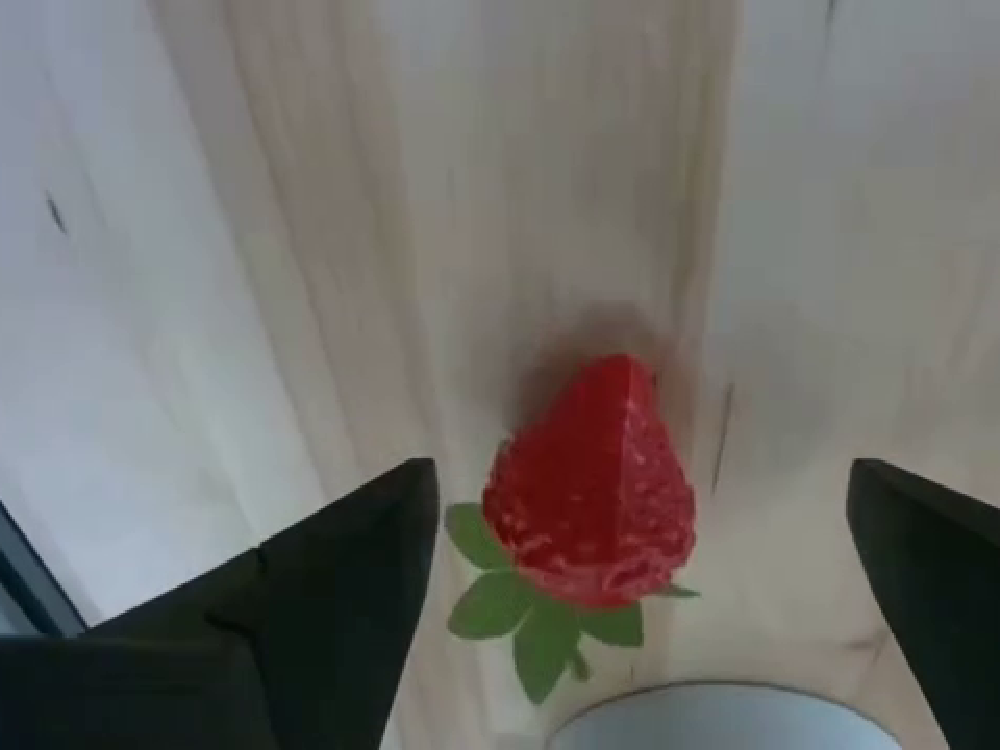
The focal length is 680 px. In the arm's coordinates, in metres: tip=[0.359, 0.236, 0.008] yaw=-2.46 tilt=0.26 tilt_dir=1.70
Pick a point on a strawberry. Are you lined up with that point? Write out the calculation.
Strawberry: pixel (590, 486)
Spot straight below the gripper: (667, 487)
Gap right in the picture ≈ -0.010 m
Gap up in the picture ≈ 0.011 m
Picture right, in the arm's axes = (cos(yaw), sin(yaw)) = (cos(-2.46), sin(-2.46)) = (-0.777, -0.630)
Picture up, in the arm's axes = (-sin(yaw), cos(yaw)) = (0.630, -0.777)
Move = gap right · picture right + gap up · picture up = -0.010 · (-0.777, -0.630) + 0.011 · (0.630, -0.777) = (0.015, -0.002) m
Target = tip + move = (0.359, 0.236) + (0.015, -0.002) = (0.374, 0.234) m
Length of the move = √(0.015² + (-0.002)²) = 0.015 m
Lined up (within 0.02 m)? 0.015 < 0.02, so yes
